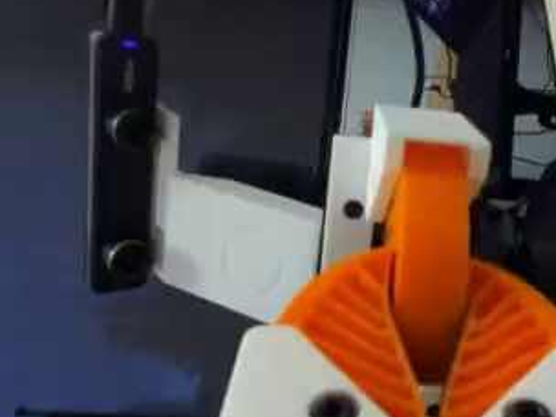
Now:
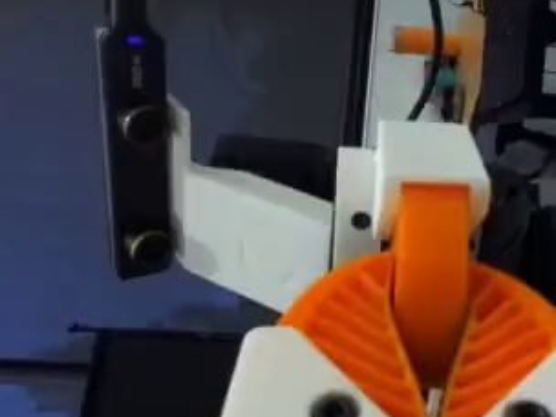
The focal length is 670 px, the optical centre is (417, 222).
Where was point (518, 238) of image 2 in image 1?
[501, 256]
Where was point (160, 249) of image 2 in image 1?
[137, 262]
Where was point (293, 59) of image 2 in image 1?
[263, 142]
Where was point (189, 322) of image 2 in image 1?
[144, 408]
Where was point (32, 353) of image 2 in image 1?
out of view
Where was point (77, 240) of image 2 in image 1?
[31, 321]
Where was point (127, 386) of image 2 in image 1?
out of view
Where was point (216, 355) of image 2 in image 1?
out of view
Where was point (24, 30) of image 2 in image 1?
out of view
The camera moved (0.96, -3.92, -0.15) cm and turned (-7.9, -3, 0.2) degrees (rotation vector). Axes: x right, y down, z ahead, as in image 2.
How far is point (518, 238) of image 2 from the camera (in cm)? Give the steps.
Match in image 1: (501, 256)
Lens distortion: small
With the camera's turn undone = (501, 256) rotated by (7.9, 3, -0.2) degrees = (537, 163)
Shift in y = 163 - 238 = -75 px
Pixels from centre = 163 - 222 = -59 px
Depth = (focal length * move down - pixels from centre * move ahead) / shift = (670 * (-3.92) - (-59) * (-0.15)) / (-75) = (-2626.4 - 8.85) / (-75) = -2635.25 / (-75) = 35.1 cm
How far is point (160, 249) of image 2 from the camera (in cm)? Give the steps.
Match in image 1: (137, 262)
Lens distortion: small
With the camera's turn undone = (137, 262) rotated by (7.9, 3, -0.2) degrees = (177, 170)
Shift in y = 170 - 249 = -79 px
Pixels from centre = 170 - 222 = -52 px
Depth = (focal length * move down - pixels from centre * move ahead) / shift = (670 * (-3.92) - (-52) * (-0.15)) / (-79) = (-2626.4 - 7.8) / (-79) = -2634.2 / (-79) = 33.3 cm
